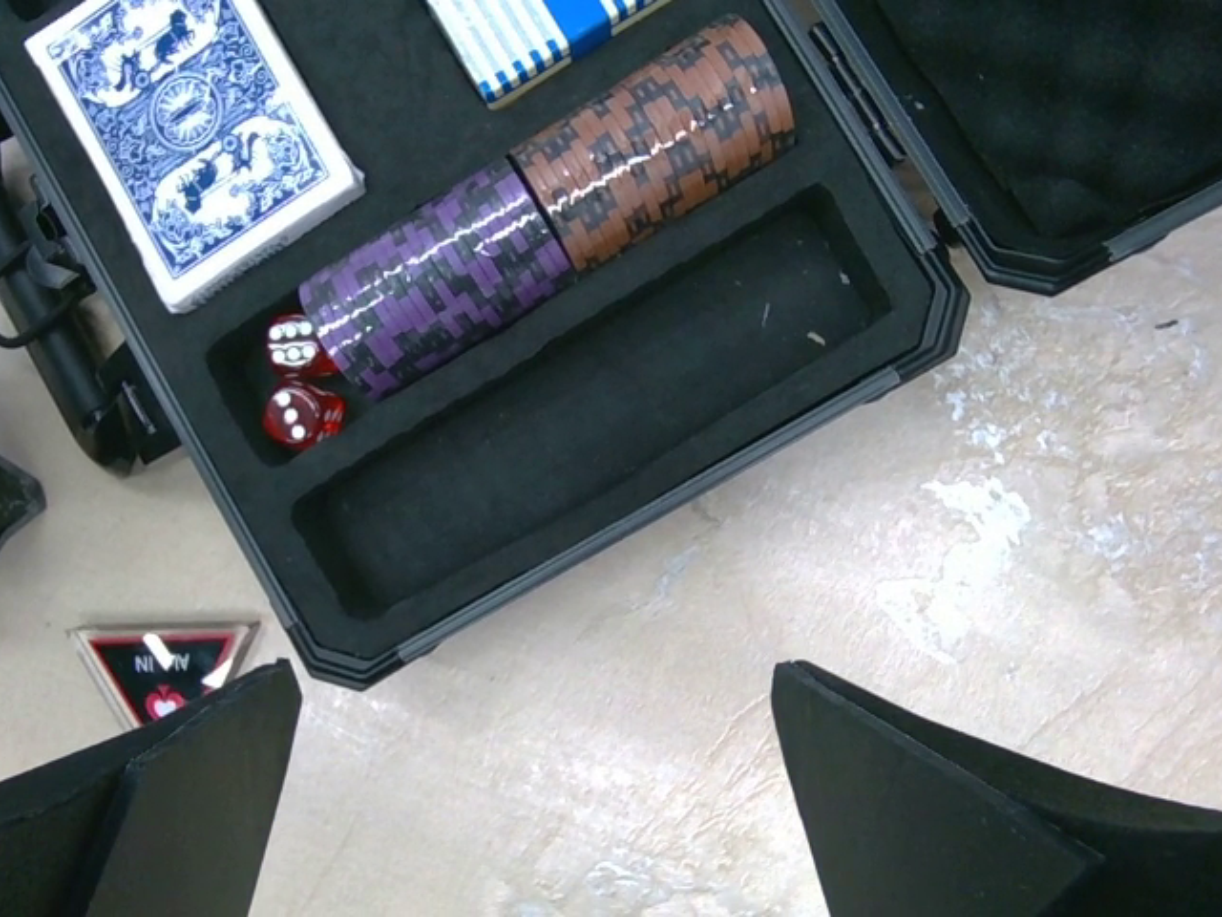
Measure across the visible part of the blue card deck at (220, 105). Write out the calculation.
True span ≈ 6.4 cm
Edges: (102, 177), (290, 63)
Apparent span = √((290 - 102)² + (177 - 63)²) = 220 px
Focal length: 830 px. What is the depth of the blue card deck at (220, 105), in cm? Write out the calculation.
Depth = focal length × true span / apparent span = 830 × 6.4 / 220 = 24.1 cm
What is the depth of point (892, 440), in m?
0.268
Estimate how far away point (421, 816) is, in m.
0.289
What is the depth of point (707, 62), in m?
0.207
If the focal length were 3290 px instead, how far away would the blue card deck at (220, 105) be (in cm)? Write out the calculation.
Depth = focal length × true span / apparent span = 3290 × 6.4 / 220 = 95.7 cm
